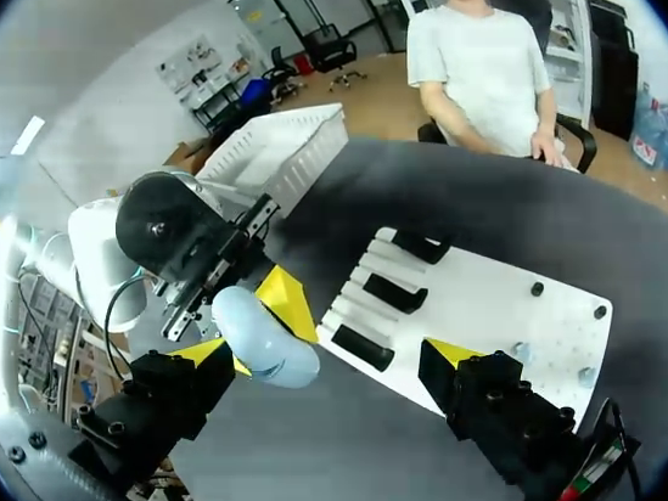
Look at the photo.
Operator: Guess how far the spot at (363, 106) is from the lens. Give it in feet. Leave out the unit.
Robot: 7.2
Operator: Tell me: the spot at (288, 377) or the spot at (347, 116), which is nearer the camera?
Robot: spot at (288, 377)
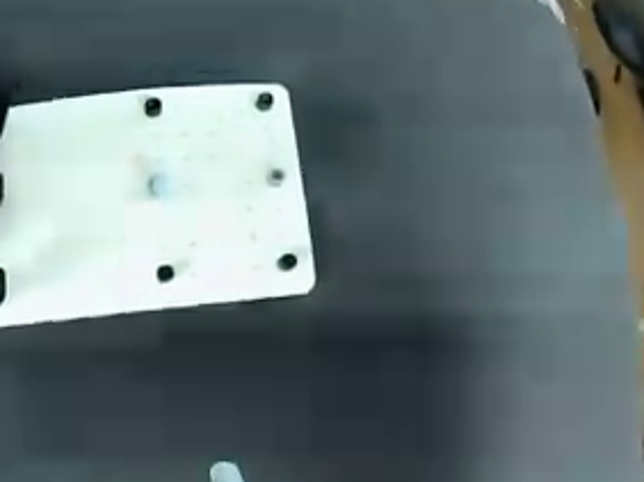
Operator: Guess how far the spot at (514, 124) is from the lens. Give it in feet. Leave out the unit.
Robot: 1.4
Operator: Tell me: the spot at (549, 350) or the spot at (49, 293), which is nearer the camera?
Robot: spot at (49, 293)
